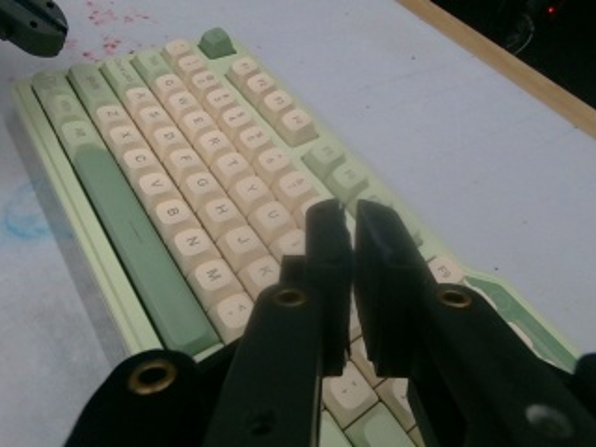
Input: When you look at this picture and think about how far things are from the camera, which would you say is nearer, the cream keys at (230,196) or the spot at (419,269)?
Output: the spot at (419,269)
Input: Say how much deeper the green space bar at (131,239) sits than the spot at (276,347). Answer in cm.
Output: 11.3 cm
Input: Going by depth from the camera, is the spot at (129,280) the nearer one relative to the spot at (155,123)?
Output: yes
